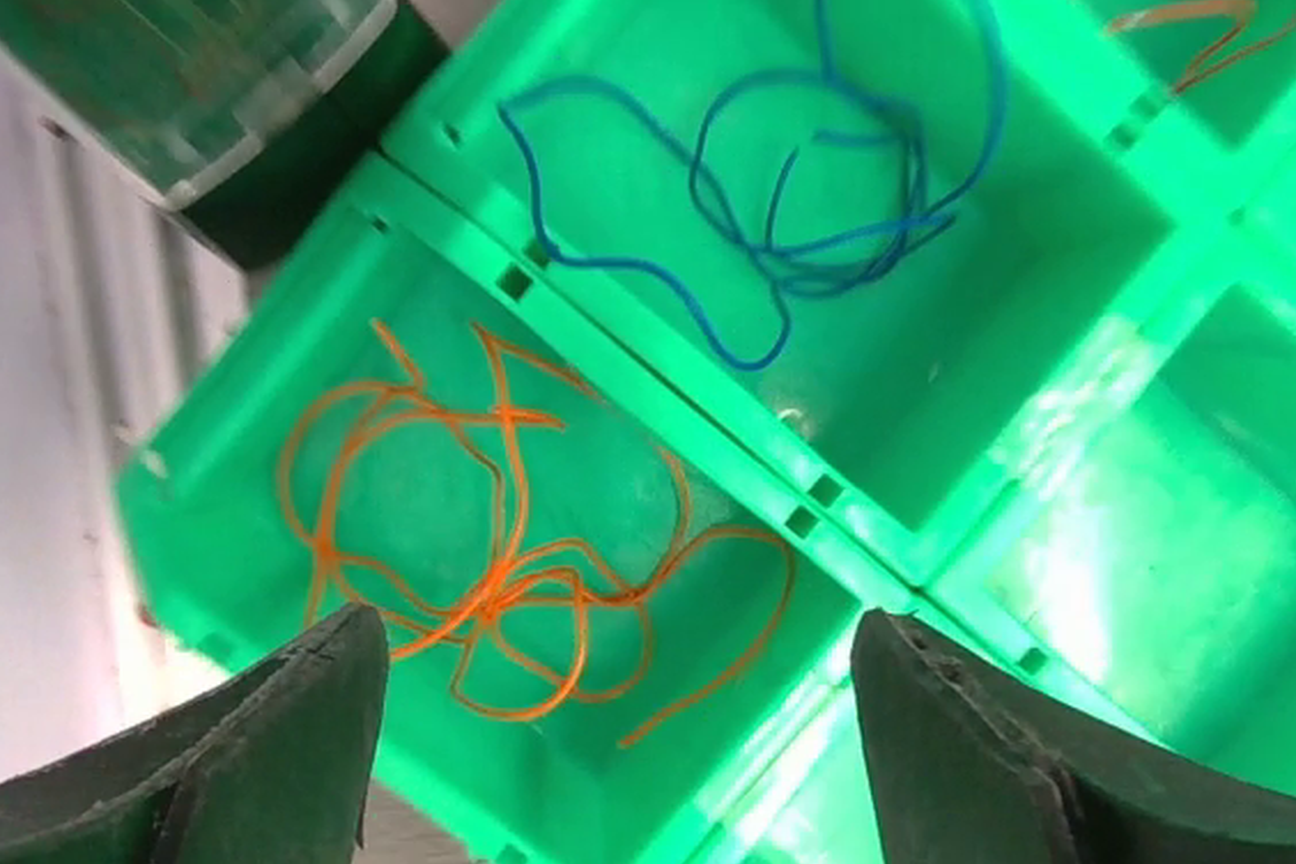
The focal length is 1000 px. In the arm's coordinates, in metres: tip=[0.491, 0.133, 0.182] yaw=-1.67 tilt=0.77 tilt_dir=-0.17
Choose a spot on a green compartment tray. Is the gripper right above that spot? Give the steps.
Green compartment tray: at (589, 816)
Going straight down, the gripper lands at: (600, 507)
Error right in the picture ≈ -0.005 m
Error up in the picture ≈ -0.087 m
Picture right, in the arm's axes = (cos(yaw), sin(yaw)) = (cos(-1.67), sin(-1.67)) = (-0.099, -0.995)
Picture up, in the arm's axes = (-sin(yaw), cos(yaw)) = (0.995, -0.099)
Move = error right × picture right + error up × picture up = -0.005 × (-0.099, -0.995) + (-0.087) × (0.995, -0.099) = (-0.086, 0.014) m
Target = tip + move = (0.491, 0.133) + (-0.086, 0.014) = (0.405, 0.147) m
Length of the move = √((-0.086)² + 0.014²) = 0.087 m
Lined up (within 0.02 m)? 0.087 ≥ 0.02, so no
